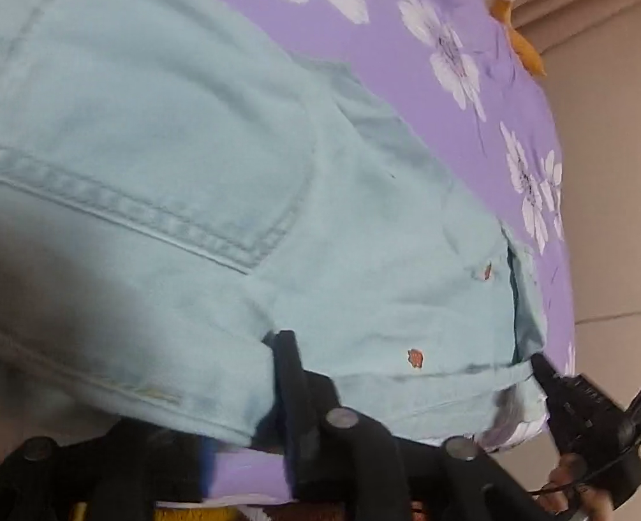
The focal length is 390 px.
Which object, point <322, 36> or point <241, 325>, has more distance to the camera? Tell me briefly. I think point <322, 36>.
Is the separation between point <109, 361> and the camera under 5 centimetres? No
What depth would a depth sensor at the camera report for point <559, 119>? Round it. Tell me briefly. I'd estimate 134 centimetres.
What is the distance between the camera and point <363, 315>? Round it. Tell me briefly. Point <363, 315> sits about 18 centimetres away.
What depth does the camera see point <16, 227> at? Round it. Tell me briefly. Somewhere near 8 centimetres.
